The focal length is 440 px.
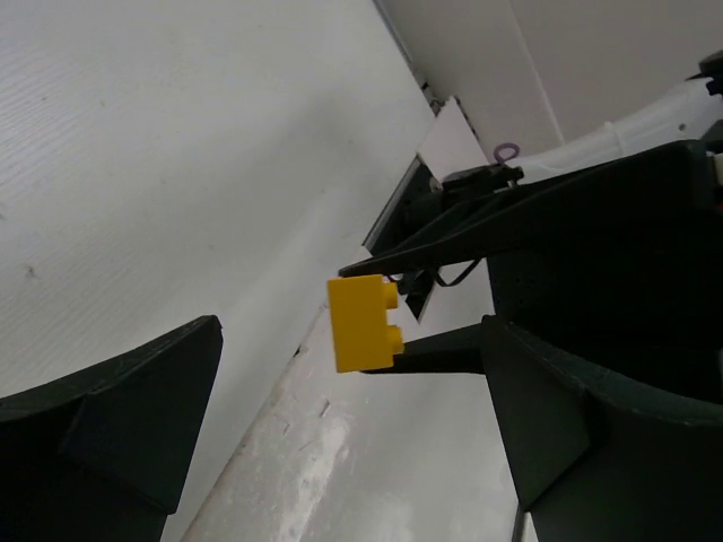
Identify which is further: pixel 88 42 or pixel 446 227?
pixel 88 42

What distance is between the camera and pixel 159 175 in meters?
0.325

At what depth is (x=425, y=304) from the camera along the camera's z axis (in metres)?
0.561

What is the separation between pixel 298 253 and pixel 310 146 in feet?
0.392

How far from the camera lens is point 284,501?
35.1 centimetres

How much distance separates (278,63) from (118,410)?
42.7 cm

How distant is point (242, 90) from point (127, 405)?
0.369m

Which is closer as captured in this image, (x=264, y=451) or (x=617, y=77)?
(x=264, y=451)

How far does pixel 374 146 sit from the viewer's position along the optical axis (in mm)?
543

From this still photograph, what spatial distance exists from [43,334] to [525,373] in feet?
0.877

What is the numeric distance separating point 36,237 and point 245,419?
188 mm

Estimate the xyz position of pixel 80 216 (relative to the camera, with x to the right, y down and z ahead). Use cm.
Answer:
(-18.1, -3.9, 27.9)

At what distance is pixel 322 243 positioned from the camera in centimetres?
44.1

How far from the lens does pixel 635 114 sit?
0.424 metres

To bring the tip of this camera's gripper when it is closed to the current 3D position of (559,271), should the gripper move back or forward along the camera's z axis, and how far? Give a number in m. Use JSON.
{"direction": "forward", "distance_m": 0.028}

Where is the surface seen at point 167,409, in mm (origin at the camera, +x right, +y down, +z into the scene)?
(-51, 34, 113)

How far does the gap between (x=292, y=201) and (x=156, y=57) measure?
0.158 meters

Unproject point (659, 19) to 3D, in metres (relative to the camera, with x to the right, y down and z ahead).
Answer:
(0.388, -0.340, 0.577)

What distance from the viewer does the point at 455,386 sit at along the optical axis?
0.578 m

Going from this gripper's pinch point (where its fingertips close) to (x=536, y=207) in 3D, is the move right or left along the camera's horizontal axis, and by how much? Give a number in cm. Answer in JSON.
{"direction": "right", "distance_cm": 6.4}

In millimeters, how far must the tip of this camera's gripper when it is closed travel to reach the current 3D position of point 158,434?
65

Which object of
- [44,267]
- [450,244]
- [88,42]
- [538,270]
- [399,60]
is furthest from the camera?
[399,60]

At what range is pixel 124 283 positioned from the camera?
0.292 m

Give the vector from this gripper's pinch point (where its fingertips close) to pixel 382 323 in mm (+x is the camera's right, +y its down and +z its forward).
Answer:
(12, 0, 4)

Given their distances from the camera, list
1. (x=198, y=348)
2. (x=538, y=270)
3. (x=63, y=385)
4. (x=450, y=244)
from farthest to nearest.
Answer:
(x=538, y=270)
(x=450, y=244)
(x=198, y=348)
(x=63, y=385)

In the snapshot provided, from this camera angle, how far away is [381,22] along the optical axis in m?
0.613
